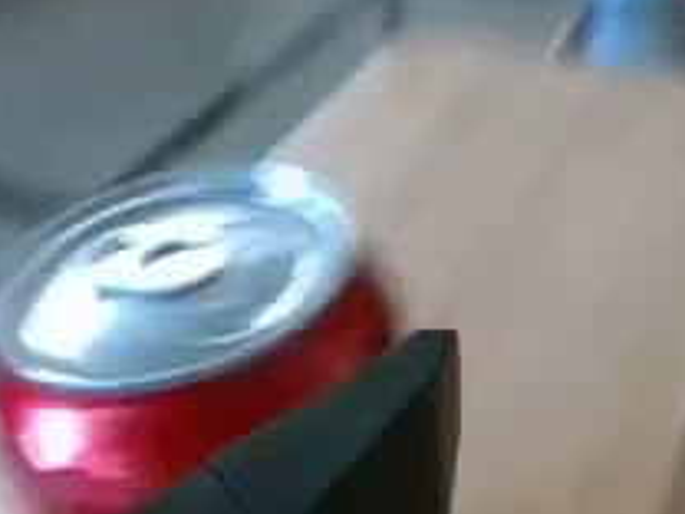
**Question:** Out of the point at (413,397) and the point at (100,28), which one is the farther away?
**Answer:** the point at (100,28)

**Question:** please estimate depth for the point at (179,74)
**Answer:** 2.71 metres

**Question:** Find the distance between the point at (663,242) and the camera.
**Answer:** 0.35 metres

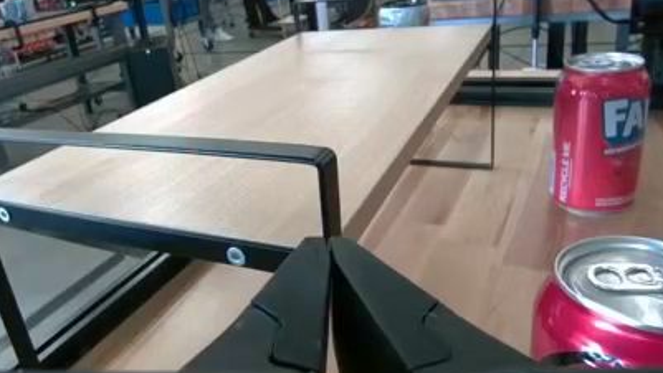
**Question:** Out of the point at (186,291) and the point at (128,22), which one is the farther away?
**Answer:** the point at (128,22)

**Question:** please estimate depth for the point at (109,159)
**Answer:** 0.27 metres

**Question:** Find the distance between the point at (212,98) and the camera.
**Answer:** 0.37 metres

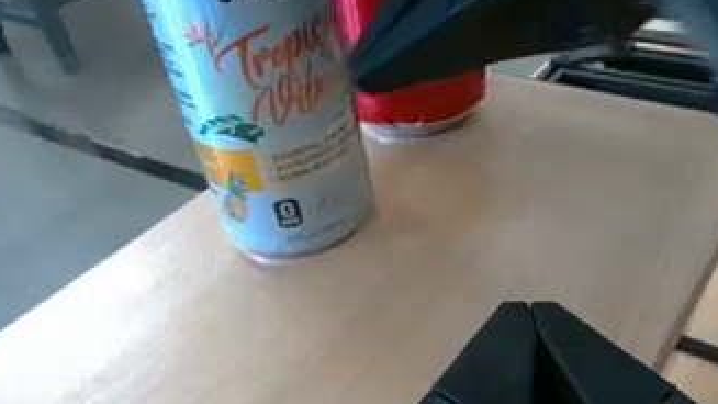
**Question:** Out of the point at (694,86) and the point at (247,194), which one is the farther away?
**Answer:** the point at (694,86)

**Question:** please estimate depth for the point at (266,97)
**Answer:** 0.22 metres

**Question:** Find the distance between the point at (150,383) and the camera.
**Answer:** 0.23 metres

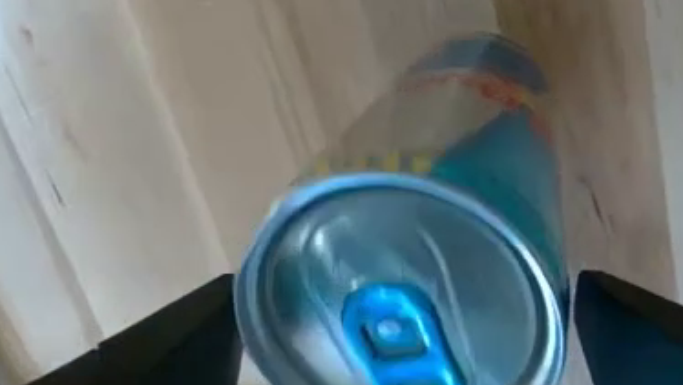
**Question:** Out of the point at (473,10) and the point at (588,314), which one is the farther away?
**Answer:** the point at (473,10)

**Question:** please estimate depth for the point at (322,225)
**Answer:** 0.09 metres

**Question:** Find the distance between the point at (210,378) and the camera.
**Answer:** 0.09 metres

